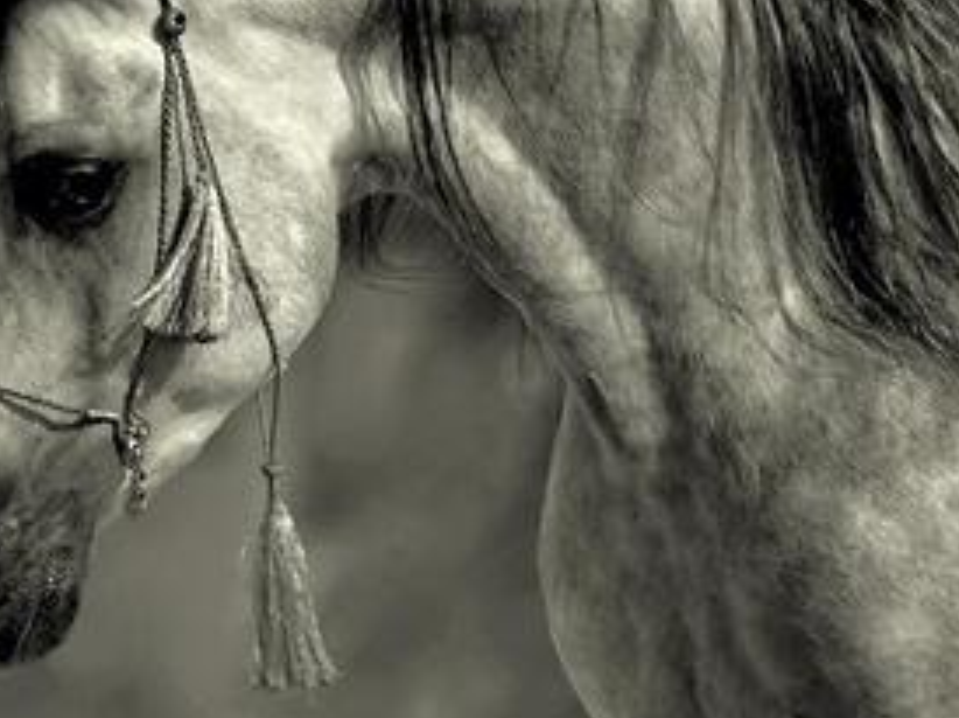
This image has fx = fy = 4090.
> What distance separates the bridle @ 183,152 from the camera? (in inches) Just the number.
109.9
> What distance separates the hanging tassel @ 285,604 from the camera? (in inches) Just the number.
115.6
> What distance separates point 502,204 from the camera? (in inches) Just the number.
113.5
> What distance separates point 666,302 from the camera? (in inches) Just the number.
113.9
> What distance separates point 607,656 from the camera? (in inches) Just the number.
119.7
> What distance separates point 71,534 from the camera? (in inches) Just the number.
112.6
